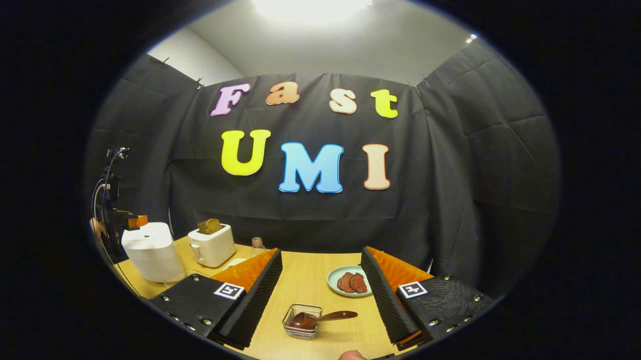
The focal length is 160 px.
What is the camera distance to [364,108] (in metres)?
1.000

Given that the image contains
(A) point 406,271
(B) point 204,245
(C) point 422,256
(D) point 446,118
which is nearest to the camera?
(A) point 406,271

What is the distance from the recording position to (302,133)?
97.2cm

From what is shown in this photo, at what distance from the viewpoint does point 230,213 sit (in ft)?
3.018

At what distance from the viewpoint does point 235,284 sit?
0.071 metres

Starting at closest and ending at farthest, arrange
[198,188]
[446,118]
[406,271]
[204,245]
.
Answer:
[406,271] < [204,245] < [446,118] < [198,188]

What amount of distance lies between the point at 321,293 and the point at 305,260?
261mm

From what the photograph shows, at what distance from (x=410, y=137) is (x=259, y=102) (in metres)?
1.107

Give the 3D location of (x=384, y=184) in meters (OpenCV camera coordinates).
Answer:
(0.393, 0.016, 0.954)

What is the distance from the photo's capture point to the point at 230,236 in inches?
25.79

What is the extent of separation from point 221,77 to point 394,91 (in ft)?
8.386

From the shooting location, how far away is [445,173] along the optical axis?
2.370 ft

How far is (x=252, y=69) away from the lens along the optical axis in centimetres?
206.4

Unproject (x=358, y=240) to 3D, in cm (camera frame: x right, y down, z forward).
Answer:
(23.8, 42.1, 94.6)

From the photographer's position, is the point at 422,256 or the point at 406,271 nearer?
the point at 406,271

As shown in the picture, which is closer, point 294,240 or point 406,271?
point 406,271

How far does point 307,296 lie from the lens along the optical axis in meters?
0.406

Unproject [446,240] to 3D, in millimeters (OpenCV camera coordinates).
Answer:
(680, 358, 614)

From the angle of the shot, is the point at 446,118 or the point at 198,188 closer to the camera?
the point at 446,118

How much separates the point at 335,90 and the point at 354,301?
1.354m

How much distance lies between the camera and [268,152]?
3.125ft

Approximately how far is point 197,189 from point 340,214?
1.011 metres

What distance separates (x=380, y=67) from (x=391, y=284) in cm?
291.8
